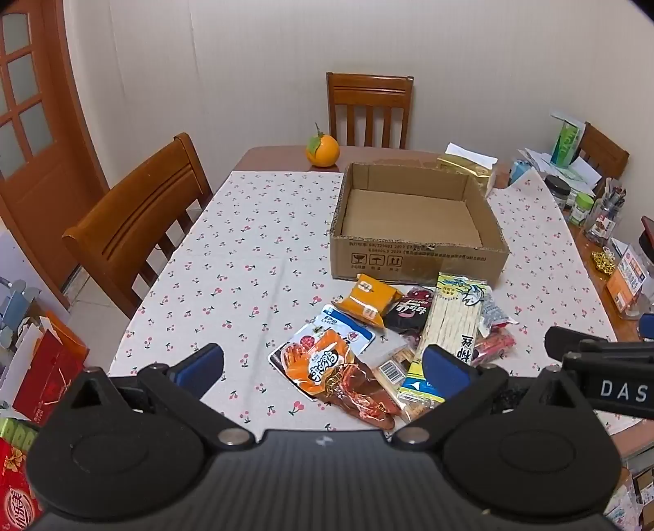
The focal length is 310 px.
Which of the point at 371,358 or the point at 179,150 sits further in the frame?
the point at 179,150

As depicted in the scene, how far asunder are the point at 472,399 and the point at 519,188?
28.44 inches

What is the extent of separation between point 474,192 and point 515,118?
112.3 cm

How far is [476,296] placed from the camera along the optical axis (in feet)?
1.158

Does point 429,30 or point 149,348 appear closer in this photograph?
point 149,348

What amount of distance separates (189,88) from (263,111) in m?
0.430

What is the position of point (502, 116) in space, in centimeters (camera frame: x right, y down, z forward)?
(87.5, -74.9, 120.1)

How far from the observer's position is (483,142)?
131.9 cm

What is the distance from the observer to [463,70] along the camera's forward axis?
1091 millimetres

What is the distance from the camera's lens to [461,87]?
1151 millimetres

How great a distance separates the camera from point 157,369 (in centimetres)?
8.4

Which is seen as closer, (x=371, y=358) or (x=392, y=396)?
(x=392, y=396)

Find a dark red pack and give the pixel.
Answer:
[410,312]

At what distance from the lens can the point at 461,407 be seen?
6.7 cm

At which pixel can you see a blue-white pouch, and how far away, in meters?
(348, 328), 0.370 meters

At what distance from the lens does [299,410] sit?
30.3cm

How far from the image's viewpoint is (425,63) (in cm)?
110.4

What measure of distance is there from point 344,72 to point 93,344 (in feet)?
5.961

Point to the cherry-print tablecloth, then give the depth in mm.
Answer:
[253,253], 489 mm

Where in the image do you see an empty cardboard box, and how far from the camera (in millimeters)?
[417,261], 399 millimeters

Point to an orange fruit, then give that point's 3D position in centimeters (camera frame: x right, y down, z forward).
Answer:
(323, 151), at (-0.9, -26.5, 67.1)

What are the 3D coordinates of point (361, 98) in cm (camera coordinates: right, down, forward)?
(15.5, -74.5, 120.7)

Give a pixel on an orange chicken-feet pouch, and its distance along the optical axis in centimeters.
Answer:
(327, 363), 33.3 centimeters
